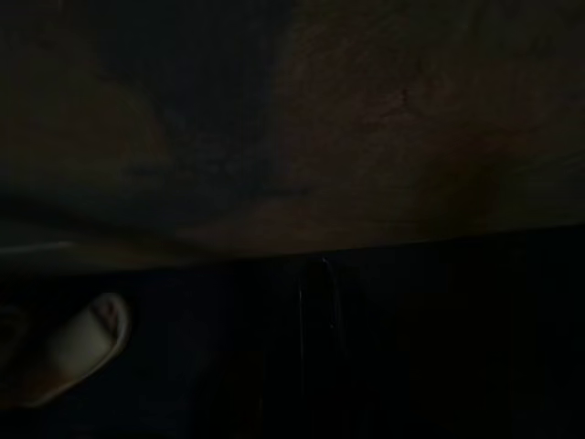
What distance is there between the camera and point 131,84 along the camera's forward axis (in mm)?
68

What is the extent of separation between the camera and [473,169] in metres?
0.12

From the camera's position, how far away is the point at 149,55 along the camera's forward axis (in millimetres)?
61

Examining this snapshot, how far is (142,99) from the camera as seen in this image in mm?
75

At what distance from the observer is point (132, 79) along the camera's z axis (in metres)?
0.07

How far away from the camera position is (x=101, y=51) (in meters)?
0.06

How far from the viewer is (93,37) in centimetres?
5.8

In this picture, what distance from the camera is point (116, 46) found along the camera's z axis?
59 mm

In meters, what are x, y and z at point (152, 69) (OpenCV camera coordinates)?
(-0.024, -0.025, 0.064)

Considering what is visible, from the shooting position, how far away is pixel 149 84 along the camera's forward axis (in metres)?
0.07
